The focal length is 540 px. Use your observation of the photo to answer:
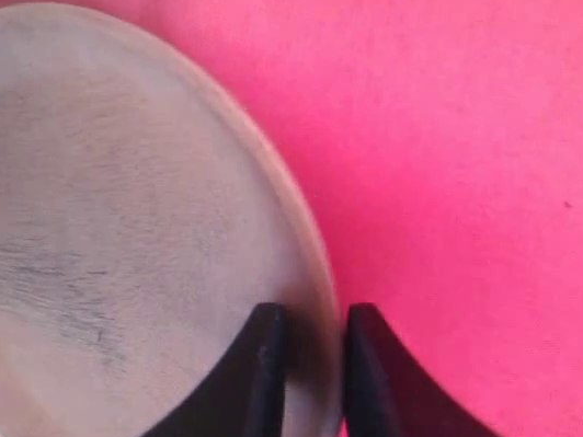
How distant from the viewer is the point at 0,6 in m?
0.15

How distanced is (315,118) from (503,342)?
0.07m

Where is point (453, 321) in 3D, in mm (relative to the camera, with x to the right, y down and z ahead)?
(37, 24, 124)

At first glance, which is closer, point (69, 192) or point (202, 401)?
point (202, 401)

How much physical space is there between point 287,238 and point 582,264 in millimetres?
61

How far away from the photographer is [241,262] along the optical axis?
126mm

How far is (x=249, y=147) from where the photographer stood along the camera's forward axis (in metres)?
0.12

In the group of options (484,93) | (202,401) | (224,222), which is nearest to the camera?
(202,401)

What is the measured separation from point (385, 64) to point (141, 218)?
7.0cm

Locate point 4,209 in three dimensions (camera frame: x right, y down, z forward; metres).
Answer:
(-0.080, -0.003, 0.156)

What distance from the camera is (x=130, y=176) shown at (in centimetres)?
13.3

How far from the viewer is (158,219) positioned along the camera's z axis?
0.439 feet

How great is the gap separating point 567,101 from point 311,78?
0.05m

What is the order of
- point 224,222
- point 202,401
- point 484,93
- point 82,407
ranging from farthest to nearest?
point 82,407
point 224,222
point 484,93
point 202,401

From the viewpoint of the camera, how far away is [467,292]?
4.74 inches

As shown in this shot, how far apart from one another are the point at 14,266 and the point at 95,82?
67 millimetres

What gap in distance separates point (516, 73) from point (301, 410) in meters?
0.09

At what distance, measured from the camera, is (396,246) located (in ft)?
0.40

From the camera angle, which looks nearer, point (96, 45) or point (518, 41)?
point (518, 41)

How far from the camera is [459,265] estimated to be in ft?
0.39

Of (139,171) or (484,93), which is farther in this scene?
(139,171)

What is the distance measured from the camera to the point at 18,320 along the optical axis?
0.546 feet

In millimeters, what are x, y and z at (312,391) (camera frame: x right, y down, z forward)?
(5, 39, 123)
